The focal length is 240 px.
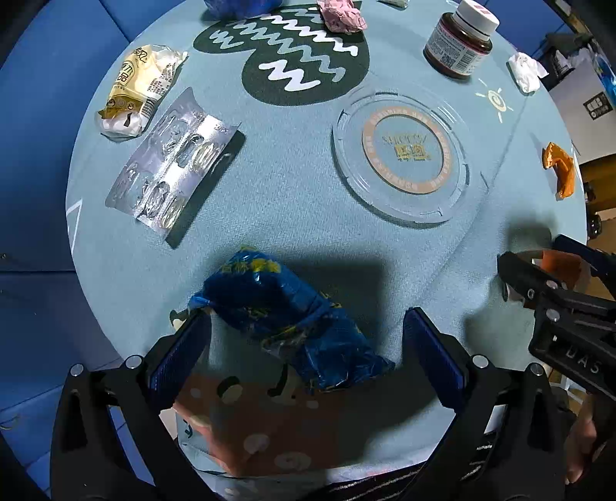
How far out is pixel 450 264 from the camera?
0.100 meters

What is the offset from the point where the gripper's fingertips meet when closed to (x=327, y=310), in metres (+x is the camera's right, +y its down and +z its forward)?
(0.008, -0.011, -0.043)

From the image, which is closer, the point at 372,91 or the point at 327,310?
the point at 327,310

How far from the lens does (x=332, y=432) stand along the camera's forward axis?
0.093m

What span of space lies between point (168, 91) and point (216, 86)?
0.119 feet

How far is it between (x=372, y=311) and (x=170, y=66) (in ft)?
0.610

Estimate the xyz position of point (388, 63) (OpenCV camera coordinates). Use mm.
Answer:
(51, -117, 110)

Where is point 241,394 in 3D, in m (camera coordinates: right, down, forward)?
(-0.031, 0.069, 0.094)

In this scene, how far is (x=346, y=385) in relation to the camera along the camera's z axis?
0.276ft

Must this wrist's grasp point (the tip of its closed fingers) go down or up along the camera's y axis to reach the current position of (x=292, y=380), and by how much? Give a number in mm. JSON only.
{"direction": "down", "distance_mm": 25}

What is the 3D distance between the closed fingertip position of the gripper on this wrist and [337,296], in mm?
36

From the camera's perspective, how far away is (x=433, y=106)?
10.8 cm

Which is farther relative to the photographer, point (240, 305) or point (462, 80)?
point (462, 80)

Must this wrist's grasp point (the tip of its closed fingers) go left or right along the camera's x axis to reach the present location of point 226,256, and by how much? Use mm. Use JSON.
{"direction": "left", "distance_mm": 35}

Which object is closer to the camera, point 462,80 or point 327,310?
point 327,310

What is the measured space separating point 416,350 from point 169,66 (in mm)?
213

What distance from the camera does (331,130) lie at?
0.105 meters

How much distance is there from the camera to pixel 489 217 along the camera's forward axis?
4.04 inches

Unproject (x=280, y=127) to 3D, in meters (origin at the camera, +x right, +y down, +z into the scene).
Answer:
(-0.013, -0.059, 0.105)

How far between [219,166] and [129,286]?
0.078m

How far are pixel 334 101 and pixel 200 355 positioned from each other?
144 mm

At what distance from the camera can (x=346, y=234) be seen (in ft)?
0.332

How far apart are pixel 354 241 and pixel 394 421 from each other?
9.7 centimetres

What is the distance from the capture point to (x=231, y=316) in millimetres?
90

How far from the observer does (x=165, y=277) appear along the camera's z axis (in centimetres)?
9.9
